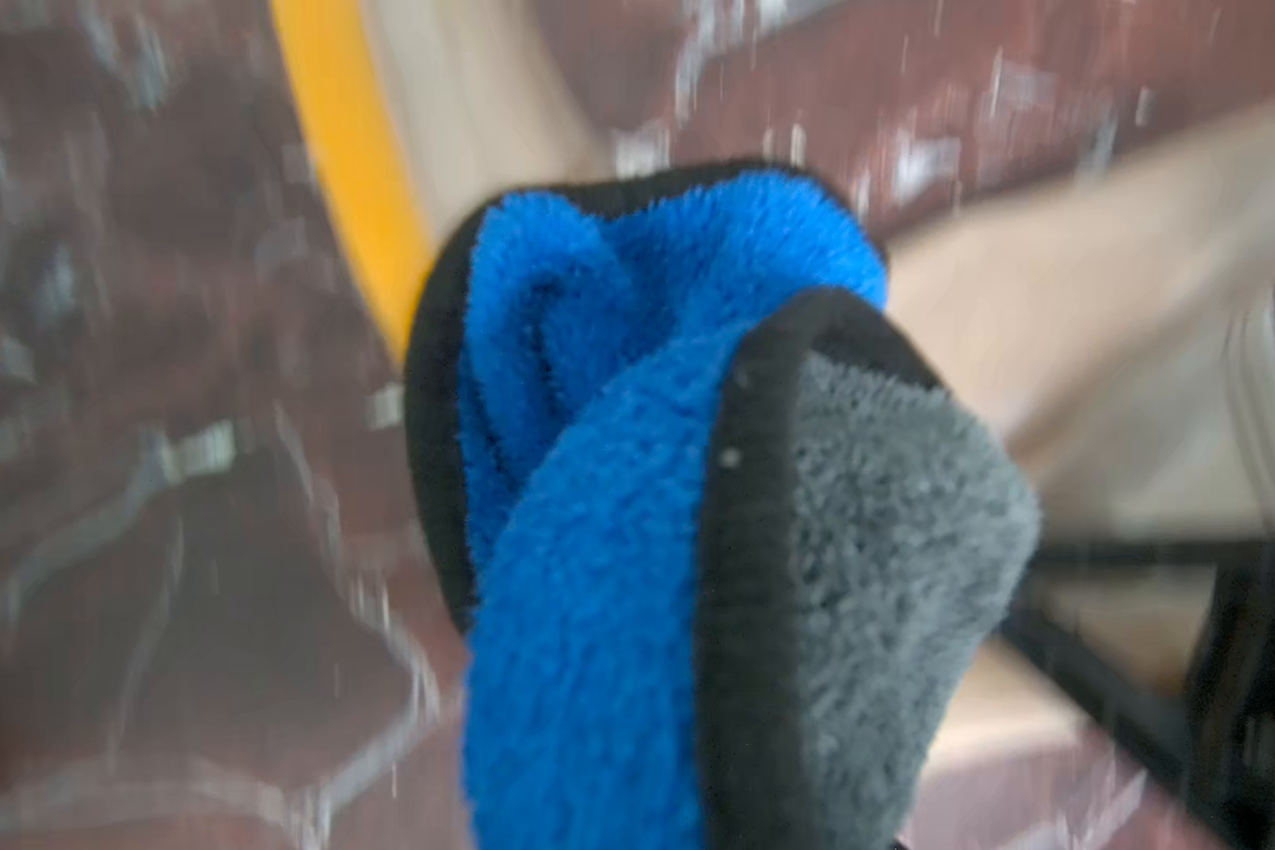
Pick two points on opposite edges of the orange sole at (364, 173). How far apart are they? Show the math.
True size ≈ 2.5 cm
Edges: (320, 187), (404, 161)
Size in pixels = √((404 − 320)² + (187 − 161)²) = 88 px
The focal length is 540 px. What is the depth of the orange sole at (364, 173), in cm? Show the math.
Distance from the camera = focal length × true size / size in pixels = 540 × 2.5 / 88 = 15.3 cm
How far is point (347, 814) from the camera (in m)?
0.163
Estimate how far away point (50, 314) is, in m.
0.152
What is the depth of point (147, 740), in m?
0.157
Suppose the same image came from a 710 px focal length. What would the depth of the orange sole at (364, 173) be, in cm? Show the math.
Distance from the camera = focal length × true size / size in pixels = 710 × 2.5 / 88 = 20.2 cm
